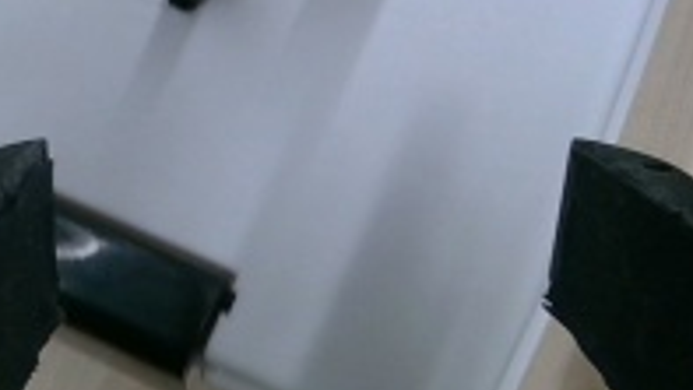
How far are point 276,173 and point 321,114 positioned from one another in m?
0.015

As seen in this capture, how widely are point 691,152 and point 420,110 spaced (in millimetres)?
183

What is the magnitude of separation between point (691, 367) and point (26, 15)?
0.443 ft

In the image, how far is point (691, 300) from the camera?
0.083 metres

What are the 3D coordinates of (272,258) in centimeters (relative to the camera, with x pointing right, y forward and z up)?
(-1.4, 14.5, -1.2)

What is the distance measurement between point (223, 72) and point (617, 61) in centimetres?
7.6

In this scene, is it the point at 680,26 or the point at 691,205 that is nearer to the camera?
the point at 691,205

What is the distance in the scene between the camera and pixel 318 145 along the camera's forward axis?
14.8 cm

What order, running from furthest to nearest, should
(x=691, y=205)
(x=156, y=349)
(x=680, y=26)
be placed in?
1. (x=680, y=26)
2. (x=156, y=349)
3. (x=691, y=205)

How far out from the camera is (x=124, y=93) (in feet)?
0.491

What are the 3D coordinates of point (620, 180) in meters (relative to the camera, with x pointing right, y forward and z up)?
(0.031, 0.092, 0.002)

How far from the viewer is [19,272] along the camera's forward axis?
8.1 cm

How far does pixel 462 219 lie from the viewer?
14.7 centimetres

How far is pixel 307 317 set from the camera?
0.472 ft

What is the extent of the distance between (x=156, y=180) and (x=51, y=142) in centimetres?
2.4

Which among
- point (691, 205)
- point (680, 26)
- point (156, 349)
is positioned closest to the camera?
point (691, 205)

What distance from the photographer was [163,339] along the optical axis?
0.142m

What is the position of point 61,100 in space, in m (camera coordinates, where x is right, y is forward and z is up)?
(-0.059, 0.150, 0.019)

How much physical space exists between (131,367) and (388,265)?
2.17 inches

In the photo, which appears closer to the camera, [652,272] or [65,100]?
[652,272]

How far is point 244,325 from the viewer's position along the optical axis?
0.471 ft

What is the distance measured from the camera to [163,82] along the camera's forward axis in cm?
15.0

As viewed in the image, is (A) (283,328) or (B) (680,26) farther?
(B) (680,26)
